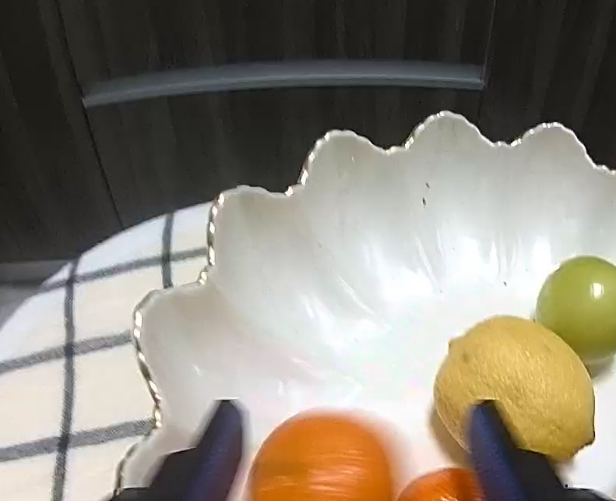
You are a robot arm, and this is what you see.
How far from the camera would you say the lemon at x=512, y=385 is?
About 5.5 in
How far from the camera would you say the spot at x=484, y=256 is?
About 9.7 in
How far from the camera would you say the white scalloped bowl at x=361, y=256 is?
About 9.2 in
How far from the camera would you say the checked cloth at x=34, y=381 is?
About 8.6 in
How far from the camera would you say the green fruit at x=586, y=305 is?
About 6.8 in
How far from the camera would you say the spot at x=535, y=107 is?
About 25.4 in
